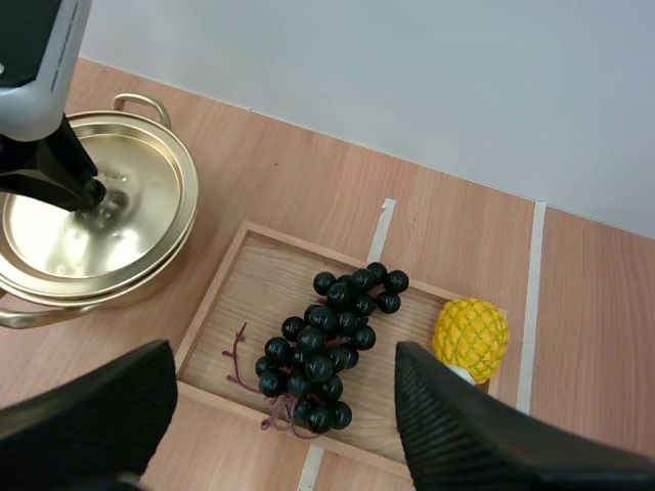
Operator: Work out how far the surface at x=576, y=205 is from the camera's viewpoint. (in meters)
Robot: 0.432 meters.
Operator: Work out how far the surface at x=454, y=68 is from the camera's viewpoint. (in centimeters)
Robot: 33.7 centimeters.
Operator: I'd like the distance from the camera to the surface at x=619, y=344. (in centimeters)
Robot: 38.3 centimeters.
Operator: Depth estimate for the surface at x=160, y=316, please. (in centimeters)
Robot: 35.5 centimeters.
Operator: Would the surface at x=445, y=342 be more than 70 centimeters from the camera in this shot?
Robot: No.
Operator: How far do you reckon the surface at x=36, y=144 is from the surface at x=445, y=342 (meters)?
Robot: 0.311 meters.
